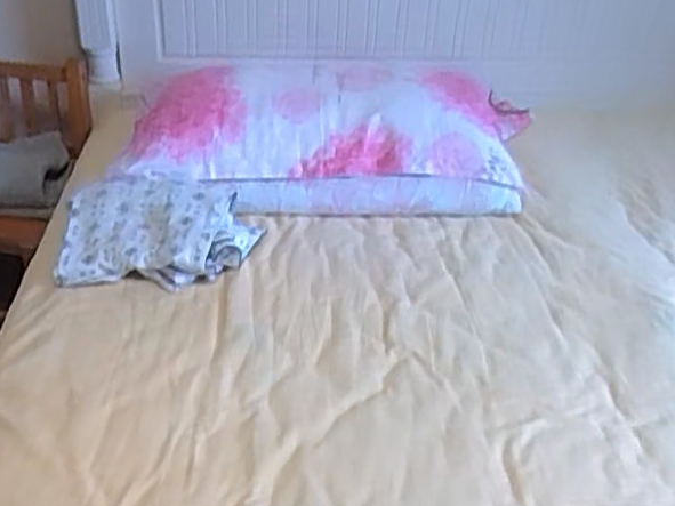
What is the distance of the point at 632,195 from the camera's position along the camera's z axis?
1451 millimetres

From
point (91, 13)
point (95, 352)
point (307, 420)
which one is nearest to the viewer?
point (307, 420)

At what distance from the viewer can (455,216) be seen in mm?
1321

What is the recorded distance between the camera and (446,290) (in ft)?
3.749

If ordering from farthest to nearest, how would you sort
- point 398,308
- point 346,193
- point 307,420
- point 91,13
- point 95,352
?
point 91,13
point 346,193
point 398,308
point 95,352
point 307,420

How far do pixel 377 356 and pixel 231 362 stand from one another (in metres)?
0.203

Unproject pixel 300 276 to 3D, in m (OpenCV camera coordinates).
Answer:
(-0.058, 0.037, 1.166)

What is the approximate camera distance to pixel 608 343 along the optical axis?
3.491 ft

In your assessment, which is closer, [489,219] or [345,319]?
[345,319]

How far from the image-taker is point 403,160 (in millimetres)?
1307

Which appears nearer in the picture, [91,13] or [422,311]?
[422,311]

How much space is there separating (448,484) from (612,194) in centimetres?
81.9

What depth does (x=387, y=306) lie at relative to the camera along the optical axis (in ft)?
3.690

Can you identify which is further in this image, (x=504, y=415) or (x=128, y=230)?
(x=128, y=230)

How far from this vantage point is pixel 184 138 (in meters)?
1.277

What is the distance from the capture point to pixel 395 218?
1.325 m

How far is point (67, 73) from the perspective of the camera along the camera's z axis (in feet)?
5.136

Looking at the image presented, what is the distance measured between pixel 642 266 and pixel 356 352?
50.6cm

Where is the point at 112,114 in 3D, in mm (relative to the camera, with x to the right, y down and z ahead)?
(-486, -299, 1582)

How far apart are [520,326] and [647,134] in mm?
809

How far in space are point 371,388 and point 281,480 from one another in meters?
0.198

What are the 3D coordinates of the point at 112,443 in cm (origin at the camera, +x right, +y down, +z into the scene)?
(-26.4, 22.3, 87.0)

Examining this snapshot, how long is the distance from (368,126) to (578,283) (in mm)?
457
